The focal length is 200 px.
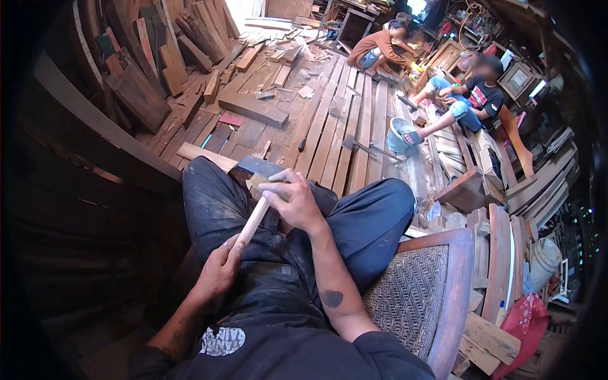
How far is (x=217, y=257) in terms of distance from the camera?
1.049 feet

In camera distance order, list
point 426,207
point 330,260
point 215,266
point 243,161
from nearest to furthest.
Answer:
point 215,266
point 330,260
point 243,161
point 426,207

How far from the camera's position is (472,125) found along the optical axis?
121.6 centimetres

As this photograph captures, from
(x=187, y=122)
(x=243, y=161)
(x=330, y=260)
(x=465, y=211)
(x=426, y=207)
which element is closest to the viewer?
(x=330, y=260)

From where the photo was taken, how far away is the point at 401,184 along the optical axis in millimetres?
448

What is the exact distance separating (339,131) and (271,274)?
1.175 m

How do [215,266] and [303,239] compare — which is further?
[303,239]

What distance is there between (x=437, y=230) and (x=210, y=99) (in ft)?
6.190

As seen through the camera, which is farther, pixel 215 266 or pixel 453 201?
pixel 453 201

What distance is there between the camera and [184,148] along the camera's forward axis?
1131 millimetres

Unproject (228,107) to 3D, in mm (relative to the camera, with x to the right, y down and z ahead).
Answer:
(-636, -643, 1366)

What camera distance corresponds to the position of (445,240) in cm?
32.1

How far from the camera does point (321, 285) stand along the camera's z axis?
14.94 inches

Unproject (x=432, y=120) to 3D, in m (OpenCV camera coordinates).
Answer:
(1.524, -0.833, 1.929)

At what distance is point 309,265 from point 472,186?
4.931 ft

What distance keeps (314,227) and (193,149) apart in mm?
1131

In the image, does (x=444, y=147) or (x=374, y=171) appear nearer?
(x=374, y=171)

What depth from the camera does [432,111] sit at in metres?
1.942

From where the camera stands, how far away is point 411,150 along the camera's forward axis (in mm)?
1489

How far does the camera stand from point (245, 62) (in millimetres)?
1574

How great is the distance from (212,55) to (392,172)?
6.906 ft

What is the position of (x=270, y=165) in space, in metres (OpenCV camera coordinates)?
(-0.101, -0.061, 0.512)

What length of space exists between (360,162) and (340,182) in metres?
0.231
